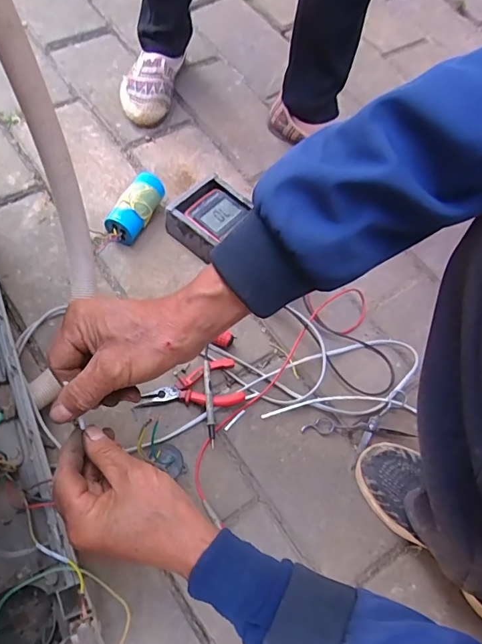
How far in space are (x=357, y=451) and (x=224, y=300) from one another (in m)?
0.38

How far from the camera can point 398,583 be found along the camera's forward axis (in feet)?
1.69

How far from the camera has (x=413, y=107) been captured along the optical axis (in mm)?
269

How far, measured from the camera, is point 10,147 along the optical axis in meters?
0.75

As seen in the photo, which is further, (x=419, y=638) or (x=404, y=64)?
(x=404, y=64)

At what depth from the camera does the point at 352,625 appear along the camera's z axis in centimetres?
24.8

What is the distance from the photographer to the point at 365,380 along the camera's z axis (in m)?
0.63

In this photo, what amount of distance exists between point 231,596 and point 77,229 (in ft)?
1.44

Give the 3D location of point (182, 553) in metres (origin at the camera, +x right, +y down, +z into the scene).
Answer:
(-0.040, 0.158, 0.270)

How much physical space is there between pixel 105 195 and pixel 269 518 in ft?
1.83

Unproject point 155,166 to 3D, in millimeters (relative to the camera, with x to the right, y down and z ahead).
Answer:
(-151, -253, 774)

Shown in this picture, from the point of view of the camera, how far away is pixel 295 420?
0.58 m

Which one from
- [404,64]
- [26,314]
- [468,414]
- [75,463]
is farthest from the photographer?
[404,64]

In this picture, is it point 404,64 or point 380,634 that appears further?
point 404,64

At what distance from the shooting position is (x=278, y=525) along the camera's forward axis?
0.52m

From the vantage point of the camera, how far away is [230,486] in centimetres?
52.4

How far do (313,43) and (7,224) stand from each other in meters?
0.55

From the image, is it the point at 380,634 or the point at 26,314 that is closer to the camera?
the point at 380,634

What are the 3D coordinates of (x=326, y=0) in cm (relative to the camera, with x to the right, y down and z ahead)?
(11.3, -44.0, 71.2)

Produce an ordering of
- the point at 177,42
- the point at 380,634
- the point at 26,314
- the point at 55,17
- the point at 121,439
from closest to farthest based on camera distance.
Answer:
the point at 380,634 → the point at 121,439 → the point at 26,314 → the point at 177,42 → the point at 55,17

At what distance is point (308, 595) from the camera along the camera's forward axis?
10.27 inches

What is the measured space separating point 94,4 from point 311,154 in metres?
0.98

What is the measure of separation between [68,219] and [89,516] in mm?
374
